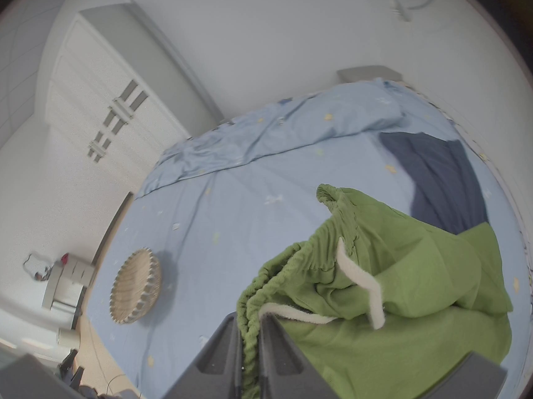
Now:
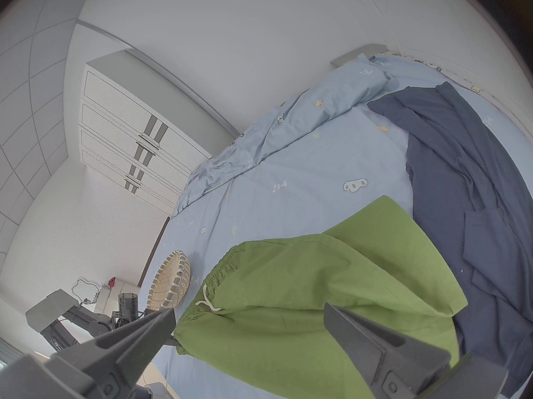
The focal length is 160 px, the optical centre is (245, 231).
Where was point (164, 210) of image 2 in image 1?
[127, 184]
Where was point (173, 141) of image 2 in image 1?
[150, 112]
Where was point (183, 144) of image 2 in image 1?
[161, 118]
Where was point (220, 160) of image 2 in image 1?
[202, 146]
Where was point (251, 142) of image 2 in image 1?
[241, 135]
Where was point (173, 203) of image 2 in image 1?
[138, 179]
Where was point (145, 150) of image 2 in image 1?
[116, 117]
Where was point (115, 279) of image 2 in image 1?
[68, 255]
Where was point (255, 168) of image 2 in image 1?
[243, 167]
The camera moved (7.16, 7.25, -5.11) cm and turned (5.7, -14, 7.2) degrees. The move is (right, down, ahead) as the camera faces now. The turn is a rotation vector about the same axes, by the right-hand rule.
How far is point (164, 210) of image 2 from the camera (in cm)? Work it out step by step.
Match in image 1: (127, 184)
Lens distortion: too large to triangulate
Depth: about 233.0 cm
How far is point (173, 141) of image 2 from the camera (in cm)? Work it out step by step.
Match in image 1: (150, 112)
Lens distortion: too large to triangulate
Depth: about 124.9 cm
